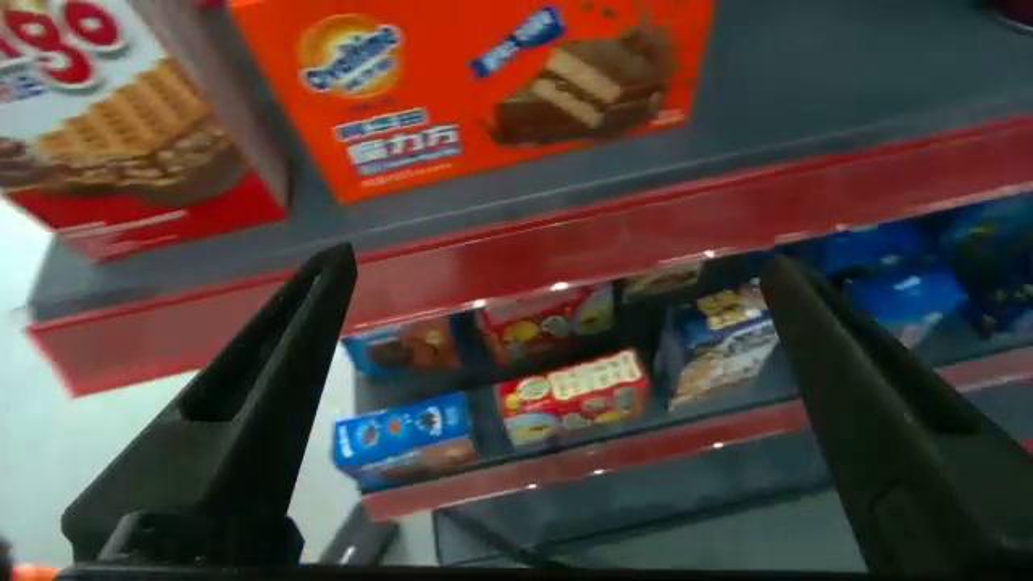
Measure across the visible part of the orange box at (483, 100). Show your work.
Actual size ≈ 17.5 cm
Opposite edges: (280, 100), (690, 100)
Size in pixels = 690 − 280 = 410 px
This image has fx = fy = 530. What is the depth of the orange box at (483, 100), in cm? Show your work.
Depth = focal length × actual size / size in pixels = 530 × 17.5 / 410 = 22.6 cm
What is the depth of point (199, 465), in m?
0.072
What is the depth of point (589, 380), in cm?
52.5
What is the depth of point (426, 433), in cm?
51.5
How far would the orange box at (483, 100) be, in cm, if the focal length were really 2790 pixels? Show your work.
Depth = focal length × actual size / size in pixels = 2790 × 17.5 / 410 = 119.1 cm
